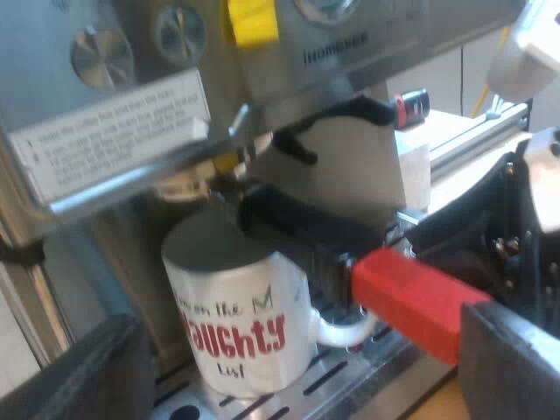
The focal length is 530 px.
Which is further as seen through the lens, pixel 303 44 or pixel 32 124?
pixel 303 44

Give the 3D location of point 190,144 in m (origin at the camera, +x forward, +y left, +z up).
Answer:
(0.200, 0.036, 0.030)

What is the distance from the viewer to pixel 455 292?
0.173 metres

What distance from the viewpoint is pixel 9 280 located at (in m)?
0.288

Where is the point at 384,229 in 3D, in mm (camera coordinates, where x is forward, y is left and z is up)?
(453, -83, -5)

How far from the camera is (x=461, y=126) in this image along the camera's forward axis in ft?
2.220

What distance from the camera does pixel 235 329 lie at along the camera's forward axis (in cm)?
28.8

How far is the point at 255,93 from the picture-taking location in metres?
0.210

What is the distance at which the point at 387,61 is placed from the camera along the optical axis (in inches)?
9.90

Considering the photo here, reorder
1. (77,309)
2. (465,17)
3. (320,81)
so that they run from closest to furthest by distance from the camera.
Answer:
(320,81) → (465,17) → (77,309)

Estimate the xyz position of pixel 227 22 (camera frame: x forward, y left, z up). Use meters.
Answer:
(0.192, 0.022, 0.072)

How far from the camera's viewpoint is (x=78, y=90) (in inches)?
6.60

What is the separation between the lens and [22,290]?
29.0 cm

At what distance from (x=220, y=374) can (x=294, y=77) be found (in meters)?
0.180

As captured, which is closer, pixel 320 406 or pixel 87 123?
pixel 87 123

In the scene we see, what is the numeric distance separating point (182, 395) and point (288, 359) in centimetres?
7.3

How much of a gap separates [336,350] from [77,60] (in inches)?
9.39

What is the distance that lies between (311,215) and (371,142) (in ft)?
0.737

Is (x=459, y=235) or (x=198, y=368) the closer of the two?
(x=459, y=235)

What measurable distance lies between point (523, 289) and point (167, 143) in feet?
0.578

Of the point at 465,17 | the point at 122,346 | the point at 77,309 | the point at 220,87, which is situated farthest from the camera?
the point at 77,309

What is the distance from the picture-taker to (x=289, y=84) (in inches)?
8.66

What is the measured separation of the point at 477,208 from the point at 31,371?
1.045ft
